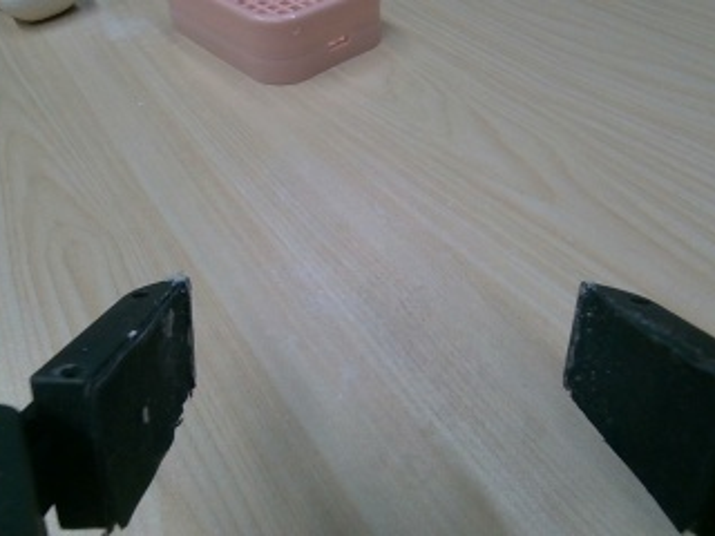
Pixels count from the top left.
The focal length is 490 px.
Operator: I'm trying to tell which is farther from the camera, the point at column 508, row 271 or the point at column 23, row 97. Reply in plain English.
Robot: Of the point at column 508, row 271 and the point at column 23, row 97, the camera is farther from the point at column 23, row 97.
Operator: The point at column 620, row 242 or the point at column 530, row 56, farther from camera? Reply in plain English.
Robot: Checking the point at column 620, row 242 against the point at column 530, row 56, the farther from the camera turns out to be the point at column 530, row 56.
Operator: What's the camera's distance to the point at column 179, row 349? Reply in plain English.
Robot: The distance from the camera to the point at column 179, row 349 is 8.7cm.
Operator: Estimate how far the point at column 539, row 286 lies from the point at column 41, row 264 in the physical scene. Reply in plain English.
Robot: From the point at column 41, row 264 to the point at column 539, row 286 it is 18.2cm.
Operator: What's the depth to the point at column 41, row 264? Reply in plain English.
Robot: Looking through the camera, the point at column 41, row 264 is about 17.7cm away.
Operator: What's the camera's distance to the point at column 539, row 286? Reply in plain English.
Robot: From the viewpoint of this photo, the point at column 539, row 286 is 17.1cm away.
